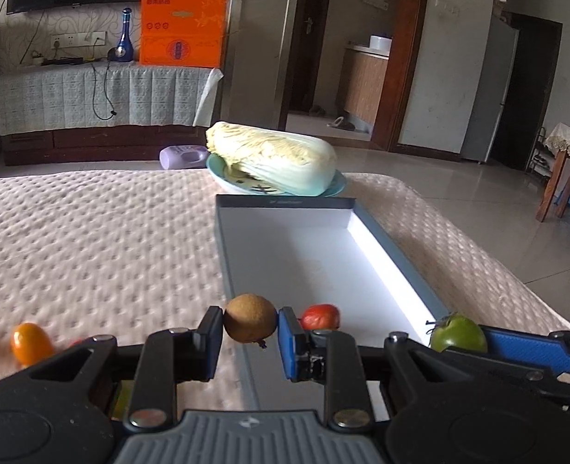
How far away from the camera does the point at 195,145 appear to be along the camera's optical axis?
1.707 meters

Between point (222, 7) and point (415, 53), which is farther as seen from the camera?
point (415, 53)

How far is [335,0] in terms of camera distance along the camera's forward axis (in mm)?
2952

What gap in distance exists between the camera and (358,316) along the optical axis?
0.994 feet

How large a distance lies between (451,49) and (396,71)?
1.850ft

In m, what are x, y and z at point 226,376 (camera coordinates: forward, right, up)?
(0.230, -0.040, -0.104)

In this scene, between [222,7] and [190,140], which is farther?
[190,140]

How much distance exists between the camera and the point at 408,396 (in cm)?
6.7

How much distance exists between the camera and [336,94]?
353.2 centimetres

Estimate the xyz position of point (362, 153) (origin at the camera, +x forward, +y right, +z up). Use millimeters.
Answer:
(2576, 602, 598)

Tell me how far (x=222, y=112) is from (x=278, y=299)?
1988 mm

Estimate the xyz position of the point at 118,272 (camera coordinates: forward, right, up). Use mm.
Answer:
(299, -157, -38)

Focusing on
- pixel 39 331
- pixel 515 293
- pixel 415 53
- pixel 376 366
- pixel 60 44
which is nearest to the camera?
pixel 376 366

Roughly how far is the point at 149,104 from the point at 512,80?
3.489 m

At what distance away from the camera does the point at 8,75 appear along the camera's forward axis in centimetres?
121.5

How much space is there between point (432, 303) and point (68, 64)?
2055 millimetres

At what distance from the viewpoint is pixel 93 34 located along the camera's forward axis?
154.8 centimetres

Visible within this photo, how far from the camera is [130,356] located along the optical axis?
3.51 inches

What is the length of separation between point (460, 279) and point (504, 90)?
11.261ft

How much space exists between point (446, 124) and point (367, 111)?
0.767 metres

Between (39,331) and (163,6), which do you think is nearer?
(39,331)

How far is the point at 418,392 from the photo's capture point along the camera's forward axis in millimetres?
65

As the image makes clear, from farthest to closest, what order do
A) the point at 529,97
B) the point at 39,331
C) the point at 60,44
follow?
the point at 529,97 > the point at 60,44 > the point at 39,331
